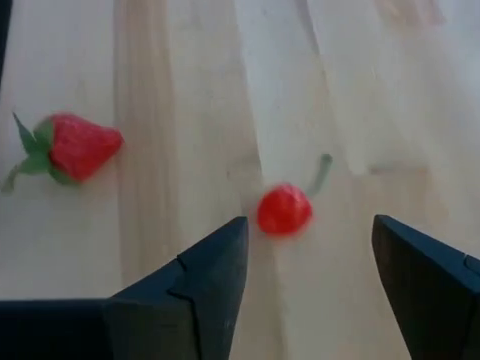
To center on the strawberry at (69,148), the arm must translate left.
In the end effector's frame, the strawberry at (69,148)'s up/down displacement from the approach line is 1.7 cm up.
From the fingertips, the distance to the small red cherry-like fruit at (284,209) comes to 3.8 cm.
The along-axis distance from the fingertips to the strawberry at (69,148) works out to 4.6 cm.
